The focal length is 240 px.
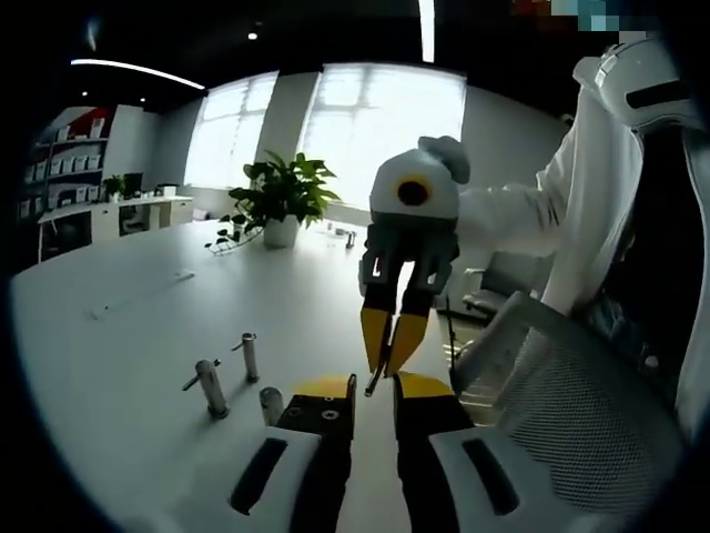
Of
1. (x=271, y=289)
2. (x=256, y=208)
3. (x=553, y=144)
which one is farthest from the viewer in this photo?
(x=553, y=144)

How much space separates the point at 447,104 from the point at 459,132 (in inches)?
14.71

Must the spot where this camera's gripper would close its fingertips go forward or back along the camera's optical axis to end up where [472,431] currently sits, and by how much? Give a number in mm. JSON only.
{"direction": "back", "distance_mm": 60}

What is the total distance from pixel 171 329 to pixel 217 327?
83 mm

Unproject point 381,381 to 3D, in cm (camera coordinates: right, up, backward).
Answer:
(1.5, -14.6, -28.6)

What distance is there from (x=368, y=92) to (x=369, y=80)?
19.1cm

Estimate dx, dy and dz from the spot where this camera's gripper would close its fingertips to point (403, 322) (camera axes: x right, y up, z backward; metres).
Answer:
(0.020, 0.023, -0.044)

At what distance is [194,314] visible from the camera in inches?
12.26

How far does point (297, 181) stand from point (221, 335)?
0.64 m

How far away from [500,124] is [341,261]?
8.113ft

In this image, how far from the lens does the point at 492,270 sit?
1.80 metres

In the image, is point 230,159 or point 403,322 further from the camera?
point 230,159

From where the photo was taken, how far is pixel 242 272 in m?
0.53

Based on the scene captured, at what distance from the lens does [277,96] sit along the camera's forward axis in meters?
2.30

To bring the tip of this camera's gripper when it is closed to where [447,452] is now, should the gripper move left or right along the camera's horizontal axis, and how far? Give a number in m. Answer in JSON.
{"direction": "right", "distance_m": 0.018}

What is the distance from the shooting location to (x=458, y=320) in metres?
2.33

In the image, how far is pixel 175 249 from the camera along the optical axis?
562 millimetres

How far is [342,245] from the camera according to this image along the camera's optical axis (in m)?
1.05

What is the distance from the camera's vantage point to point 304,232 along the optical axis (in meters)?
1.20

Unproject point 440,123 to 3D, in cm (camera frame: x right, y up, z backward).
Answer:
(77.6, 159.7, -211.4)

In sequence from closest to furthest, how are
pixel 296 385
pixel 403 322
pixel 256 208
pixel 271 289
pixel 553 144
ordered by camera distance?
pixel 403 322, pixel 296 385, pixel 271 289, pixel 256 208, pixel 553 144

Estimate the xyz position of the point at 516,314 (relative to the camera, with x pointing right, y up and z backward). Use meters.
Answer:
(0.197, -0.059, -0.267)

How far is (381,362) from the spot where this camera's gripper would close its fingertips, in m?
0.04

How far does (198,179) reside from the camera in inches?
117.88

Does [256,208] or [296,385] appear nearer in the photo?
[296,385]

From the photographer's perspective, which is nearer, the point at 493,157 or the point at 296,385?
the point at 296,385

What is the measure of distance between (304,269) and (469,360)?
1.643 feet
